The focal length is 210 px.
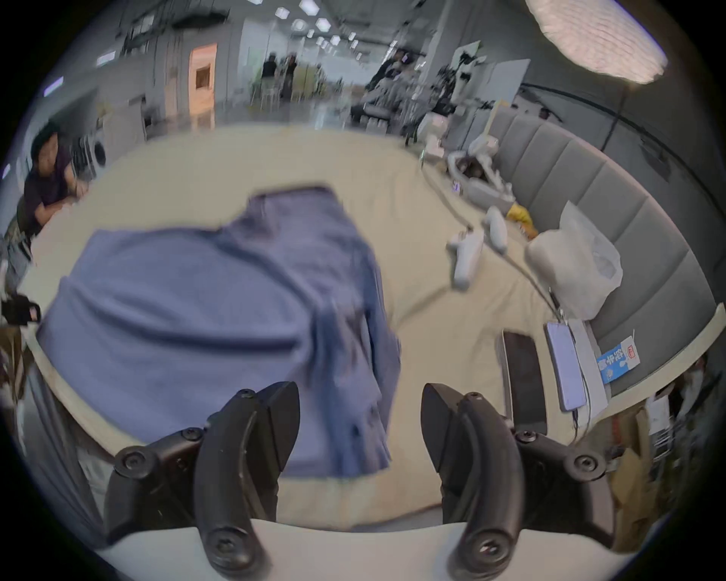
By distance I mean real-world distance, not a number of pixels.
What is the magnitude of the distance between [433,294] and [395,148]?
691mm

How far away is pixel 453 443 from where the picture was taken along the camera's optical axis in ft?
0.217

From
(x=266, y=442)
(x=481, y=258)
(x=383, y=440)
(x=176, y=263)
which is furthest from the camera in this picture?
(x=481, y=258)

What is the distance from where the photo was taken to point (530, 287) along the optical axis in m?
0.358

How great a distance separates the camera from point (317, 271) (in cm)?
26.0

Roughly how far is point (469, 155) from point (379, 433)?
79.5cm

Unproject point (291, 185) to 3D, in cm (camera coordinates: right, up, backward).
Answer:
(-14.6, 21.4, -39.0)

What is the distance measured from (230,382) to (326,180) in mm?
418

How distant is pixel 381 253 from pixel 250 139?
2.286 ft

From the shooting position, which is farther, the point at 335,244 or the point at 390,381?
the point at 335,244

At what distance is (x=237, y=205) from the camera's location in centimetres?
32.6

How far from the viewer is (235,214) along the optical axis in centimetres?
31.1

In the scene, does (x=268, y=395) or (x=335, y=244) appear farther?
(x=335, y=244)

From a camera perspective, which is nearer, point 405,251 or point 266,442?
point 266,442

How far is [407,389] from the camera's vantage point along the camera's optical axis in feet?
0.683

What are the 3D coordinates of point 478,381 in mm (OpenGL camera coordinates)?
(141, -111, -224)

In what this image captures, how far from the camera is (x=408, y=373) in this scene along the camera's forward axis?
219 mm

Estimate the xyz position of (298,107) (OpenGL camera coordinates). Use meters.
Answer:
(-1.479, 4.149, -3.548)

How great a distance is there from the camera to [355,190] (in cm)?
41.8

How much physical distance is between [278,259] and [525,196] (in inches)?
31.65

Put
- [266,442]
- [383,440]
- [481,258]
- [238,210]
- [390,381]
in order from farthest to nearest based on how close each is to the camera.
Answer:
[481,258], [238,210], [390,381], [383,440], [266,442]

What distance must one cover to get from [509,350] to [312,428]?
269 mm

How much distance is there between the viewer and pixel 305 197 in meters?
0.355
